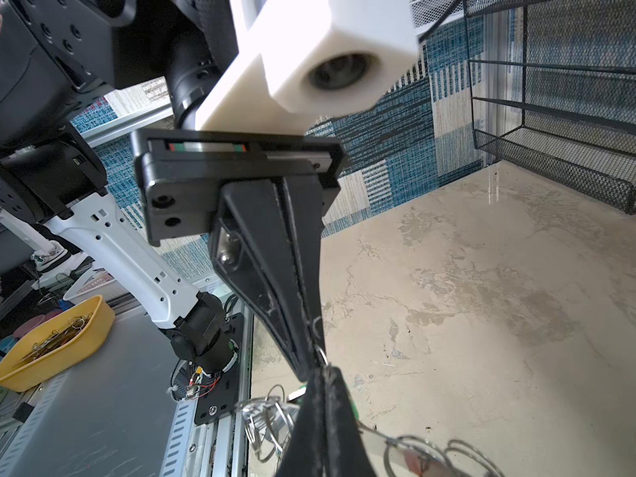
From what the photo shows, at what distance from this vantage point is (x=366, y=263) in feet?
1.908

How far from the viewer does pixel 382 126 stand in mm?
667

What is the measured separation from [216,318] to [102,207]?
0.724 ft

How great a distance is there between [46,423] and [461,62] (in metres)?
1.158

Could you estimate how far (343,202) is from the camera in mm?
752

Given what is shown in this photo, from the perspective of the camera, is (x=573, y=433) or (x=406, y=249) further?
(x=406, y=249)

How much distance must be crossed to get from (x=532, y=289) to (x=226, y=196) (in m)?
0.481

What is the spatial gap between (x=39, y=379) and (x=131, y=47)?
0.852m

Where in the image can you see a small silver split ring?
[321,354]

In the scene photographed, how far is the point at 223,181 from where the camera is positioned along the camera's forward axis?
10.8 cm

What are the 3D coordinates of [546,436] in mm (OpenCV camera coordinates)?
(245, 199, 283)

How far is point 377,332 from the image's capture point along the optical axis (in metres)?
0.449

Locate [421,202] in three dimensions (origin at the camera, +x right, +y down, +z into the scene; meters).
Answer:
(0.264, -0.087, 0.678)

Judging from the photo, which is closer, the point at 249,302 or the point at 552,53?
the point at 249,302

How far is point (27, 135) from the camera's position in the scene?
0.241 m

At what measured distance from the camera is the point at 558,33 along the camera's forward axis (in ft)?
1.576

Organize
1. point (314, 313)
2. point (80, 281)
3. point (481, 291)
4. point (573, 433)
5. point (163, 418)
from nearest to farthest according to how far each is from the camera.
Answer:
point (314, 313)
point (573, 433)
point (481, 291)
point (163, 418)
point (80, 281)

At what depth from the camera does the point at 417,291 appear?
0.480 meters
